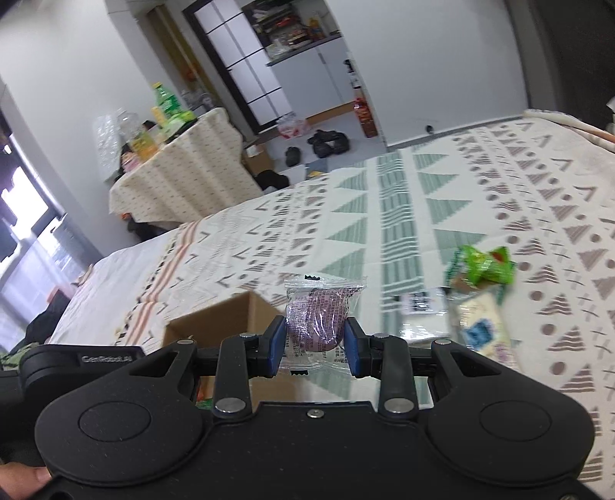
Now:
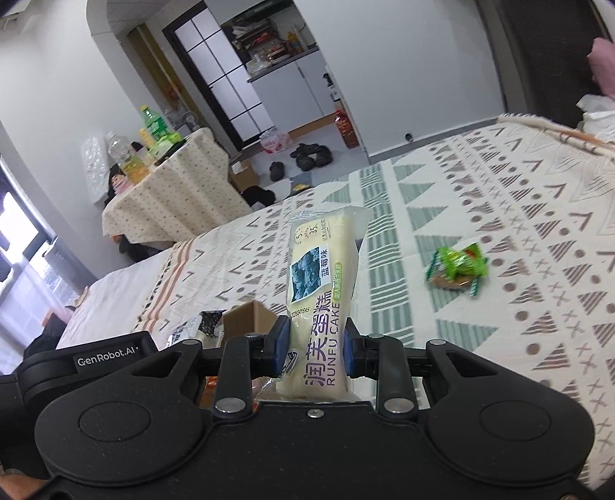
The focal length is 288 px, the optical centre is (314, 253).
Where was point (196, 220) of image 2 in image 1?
[204, 202]
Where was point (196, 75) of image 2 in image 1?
[215, 58]
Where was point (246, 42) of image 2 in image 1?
[267, 26]
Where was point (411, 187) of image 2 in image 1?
[431, 177]
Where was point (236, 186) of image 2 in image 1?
[249, 169]
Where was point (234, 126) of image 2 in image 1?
[251, 110]
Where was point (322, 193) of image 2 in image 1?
[336, 178]
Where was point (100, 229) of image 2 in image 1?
[107, 206]
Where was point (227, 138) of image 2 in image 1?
[244, 121]
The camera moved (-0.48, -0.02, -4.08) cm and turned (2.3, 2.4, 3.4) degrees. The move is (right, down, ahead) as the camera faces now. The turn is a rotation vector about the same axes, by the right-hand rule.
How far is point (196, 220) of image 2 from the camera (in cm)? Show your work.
Same point in image 1: (204, 202)
Lens distortion: too large to triangulate
Depth by eye ~ 97.3 cm
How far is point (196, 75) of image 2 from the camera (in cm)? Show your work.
Same point in image 1: (215, 58)
Lens distortion: too large to triangulate
Depth by eye ~ 261.6 cm
